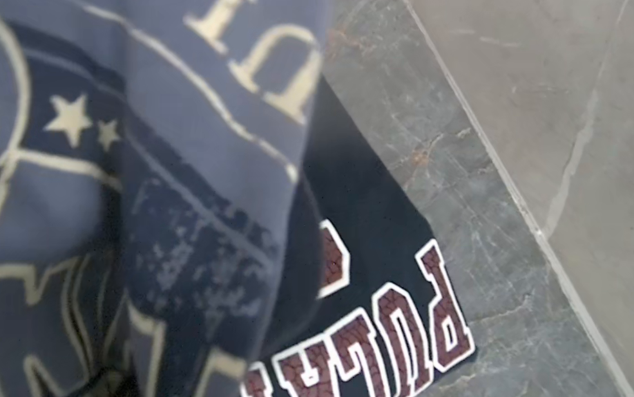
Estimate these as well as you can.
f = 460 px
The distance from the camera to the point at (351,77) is 0.35 meters.
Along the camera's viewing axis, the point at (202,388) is 0.08 meters out.
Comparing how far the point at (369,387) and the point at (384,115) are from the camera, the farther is the point at (384,115).
